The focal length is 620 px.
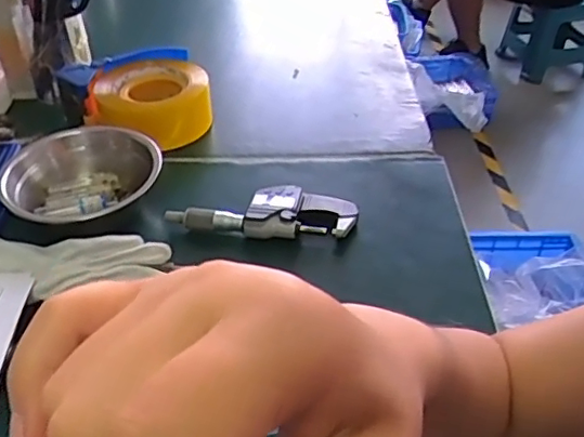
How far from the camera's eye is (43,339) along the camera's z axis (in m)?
0.15

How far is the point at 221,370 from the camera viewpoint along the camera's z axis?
118 millimetres

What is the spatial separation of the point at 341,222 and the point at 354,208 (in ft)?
0.09

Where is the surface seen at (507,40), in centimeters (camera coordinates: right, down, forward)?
(70.0, -57.8, 199.8)

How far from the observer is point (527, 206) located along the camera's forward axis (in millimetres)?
1684

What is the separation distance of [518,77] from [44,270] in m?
1.85

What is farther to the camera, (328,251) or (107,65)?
(107,65)

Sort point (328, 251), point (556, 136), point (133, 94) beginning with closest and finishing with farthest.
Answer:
point (328, 251), point (133, 94), point (556, 136)

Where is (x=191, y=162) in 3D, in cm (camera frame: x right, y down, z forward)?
(-9.7, -5.4, 60.5)

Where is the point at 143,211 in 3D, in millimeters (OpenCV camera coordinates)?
(-133, -6, 566)

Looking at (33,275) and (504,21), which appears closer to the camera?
(33,275)

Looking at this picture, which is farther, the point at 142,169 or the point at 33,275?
the point at 142,169

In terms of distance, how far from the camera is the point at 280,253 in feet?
1.70

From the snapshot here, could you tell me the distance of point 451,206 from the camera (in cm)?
54.6

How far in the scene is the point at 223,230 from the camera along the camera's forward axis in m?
0.52

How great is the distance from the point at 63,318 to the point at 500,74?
201.1cm

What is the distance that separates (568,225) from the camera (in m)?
1.70

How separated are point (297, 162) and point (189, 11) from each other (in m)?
0.82

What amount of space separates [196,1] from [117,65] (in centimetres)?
69.0

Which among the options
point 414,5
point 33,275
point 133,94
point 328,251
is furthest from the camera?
point 414,5

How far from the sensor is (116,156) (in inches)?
22.20

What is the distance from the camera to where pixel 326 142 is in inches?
24.61

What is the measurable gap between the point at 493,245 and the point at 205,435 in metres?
1.05
